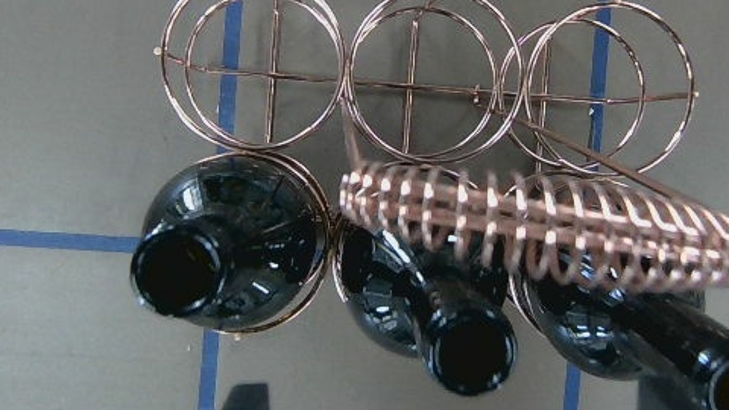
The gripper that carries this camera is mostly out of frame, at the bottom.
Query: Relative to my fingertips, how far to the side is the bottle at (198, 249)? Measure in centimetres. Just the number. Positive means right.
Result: -6.7
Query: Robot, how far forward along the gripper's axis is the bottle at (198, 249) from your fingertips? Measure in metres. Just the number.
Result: 0.035
